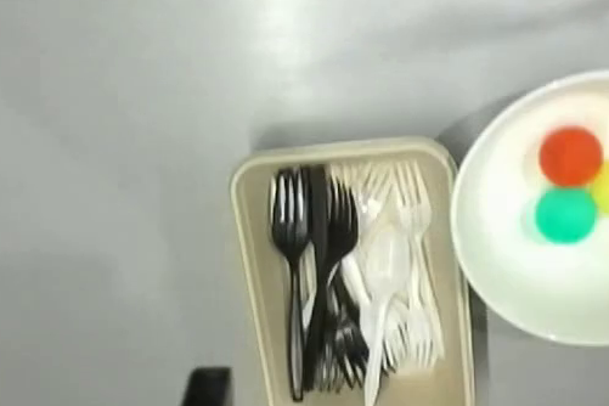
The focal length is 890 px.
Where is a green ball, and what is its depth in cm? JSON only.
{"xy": [565, 206], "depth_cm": 57.7}
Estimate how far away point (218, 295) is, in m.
0.69
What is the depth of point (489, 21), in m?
0.58
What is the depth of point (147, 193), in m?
0.67
